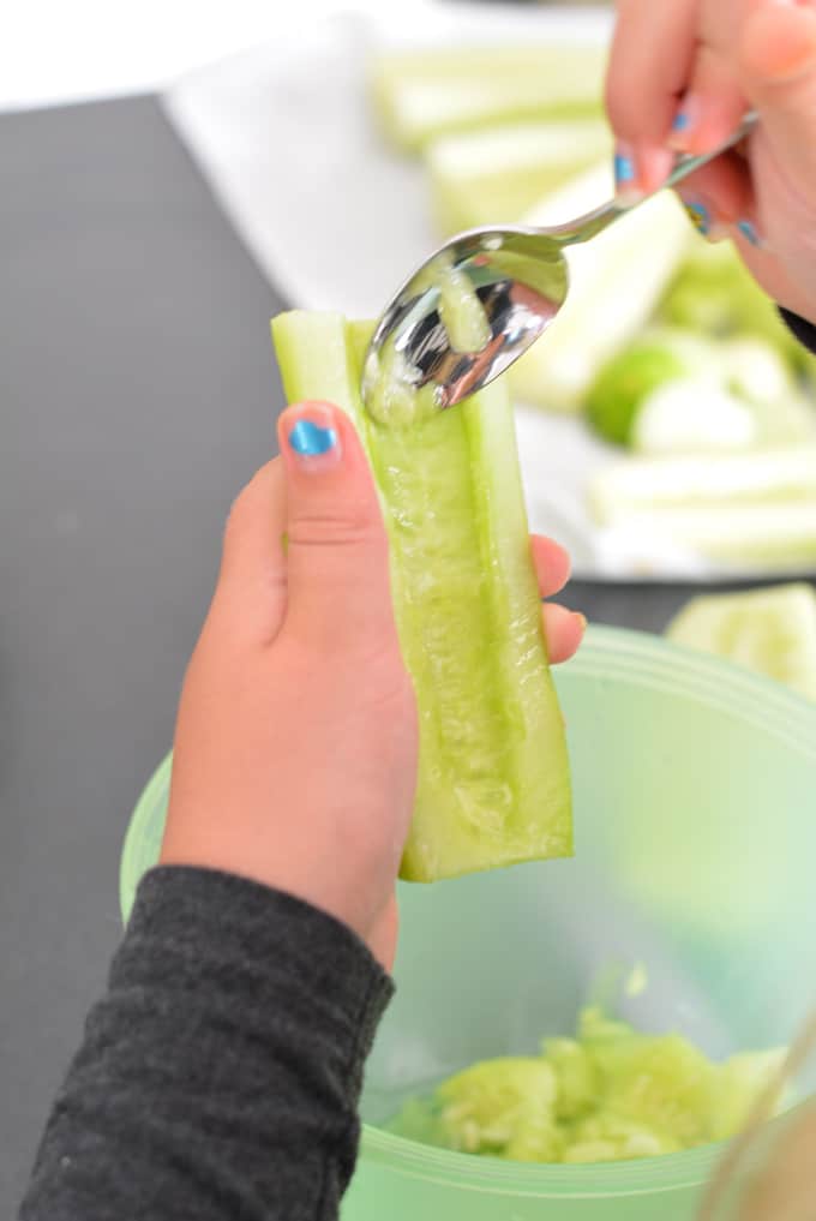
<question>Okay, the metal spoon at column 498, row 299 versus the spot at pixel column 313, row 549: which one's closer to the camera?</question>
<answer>spot at pixel column 313, row 549</answer>
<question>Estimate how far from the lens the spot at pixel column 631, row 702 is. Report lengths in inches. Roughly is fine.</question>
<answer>21</answer>
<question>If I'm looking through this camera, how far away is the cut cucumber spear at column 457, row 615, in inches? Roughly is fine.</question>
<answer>18</answer>
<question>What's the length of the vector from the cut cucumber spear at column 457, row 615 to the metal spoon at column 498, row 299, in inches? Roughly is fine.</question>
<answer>3</answer>
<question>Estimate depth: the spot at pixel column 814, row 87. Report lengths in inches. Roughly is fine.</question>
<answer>19</answer>
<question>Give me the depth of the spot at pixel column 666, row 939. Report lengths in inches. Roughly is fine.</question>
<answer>21</answer>
